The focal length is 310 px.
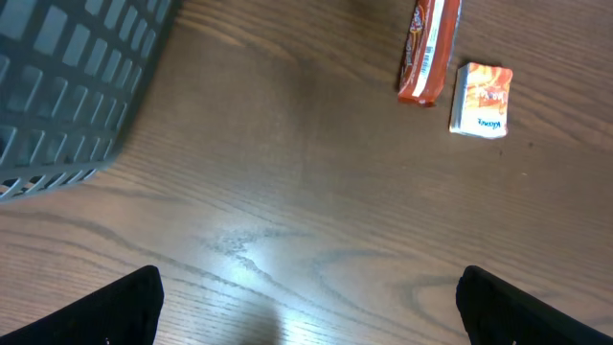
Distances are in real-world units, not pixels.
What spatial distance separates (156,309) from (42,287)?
1.100 ft

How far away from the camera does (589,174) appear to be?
37.6 centimetres

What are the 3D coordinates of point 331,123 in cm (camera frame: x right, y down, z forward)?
(2.5, -5.6, 34.7)

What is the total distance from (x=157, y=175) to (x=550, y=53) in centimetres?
48.0

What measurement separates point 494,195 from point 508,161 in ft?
0.14

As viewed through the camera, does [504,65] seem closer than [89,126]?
No

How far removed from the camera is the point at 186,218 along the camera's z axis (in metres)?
0.33

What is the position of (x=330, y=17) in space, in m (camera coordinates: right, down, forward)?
(0.024, -0.174, 0.346)

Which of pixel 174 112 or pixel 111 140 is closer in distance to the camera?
pixel 111 140

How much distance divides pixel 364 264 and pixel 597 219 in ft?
0.97

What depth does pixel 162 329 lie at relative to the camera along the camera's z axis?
334mm

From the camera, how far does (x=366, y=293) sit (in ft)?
1.16

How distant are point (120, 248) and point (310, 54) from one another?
29.4cm

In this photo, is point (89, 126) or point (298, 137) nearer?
point (89, 126)

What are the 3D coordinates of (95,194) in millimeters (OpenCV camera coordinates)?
(-226, 22, 326)

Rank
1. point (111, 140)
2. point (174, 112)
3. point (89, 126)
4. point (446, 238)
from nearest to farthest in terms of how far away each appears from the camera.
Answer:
point (89, 126)
point (111, 140)
point (174, 112)
point (446, 238)

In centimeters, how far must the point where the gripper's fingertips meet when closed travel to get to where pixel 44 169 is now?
22.1

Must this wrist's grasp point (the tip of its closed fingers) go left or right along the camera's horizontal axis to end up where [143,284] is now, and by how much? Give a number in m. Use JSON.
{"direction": "left", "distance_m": 0.045}

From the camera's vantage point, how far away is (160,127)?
1.086 ft

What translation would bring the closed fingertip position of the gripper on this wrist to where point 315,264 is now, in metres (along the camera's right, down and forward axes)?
(0.008, 0.067, 0.252)

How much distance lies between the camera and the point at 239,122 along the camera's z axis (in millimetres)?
339

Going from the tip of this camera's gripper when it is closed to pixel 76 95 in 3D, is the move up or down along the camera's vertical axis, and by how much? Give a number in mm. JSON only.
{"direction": "up", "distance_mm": 88}

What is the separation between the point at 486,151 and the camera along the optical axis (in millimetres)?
364

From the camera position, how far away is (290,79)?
34.3cm

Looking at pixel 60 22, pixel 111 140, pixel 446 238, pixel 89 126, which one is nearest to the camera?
pixel 60 22

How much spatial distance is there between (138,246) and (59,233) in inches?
3.19

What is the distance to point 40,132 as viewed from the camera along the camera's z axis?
7.67 inches
